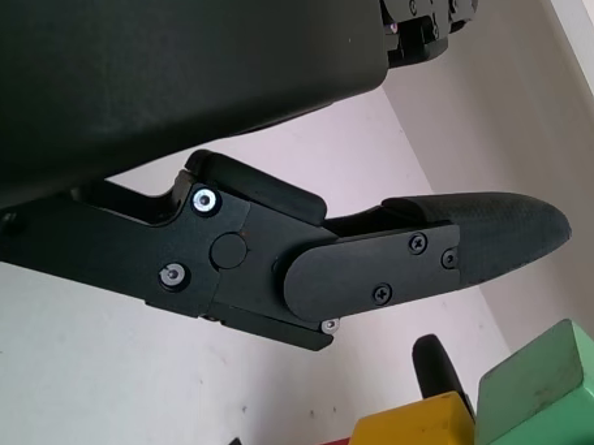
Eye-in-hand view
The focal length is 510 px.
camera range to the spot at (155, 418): 18.2 centimetres
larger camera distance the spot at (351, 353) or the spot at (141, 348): the spot at (351, 353)
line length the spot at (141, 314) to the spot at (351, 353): 14.1 centimetres
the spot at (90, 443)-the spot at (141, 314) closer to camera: the spot at (90, 443)
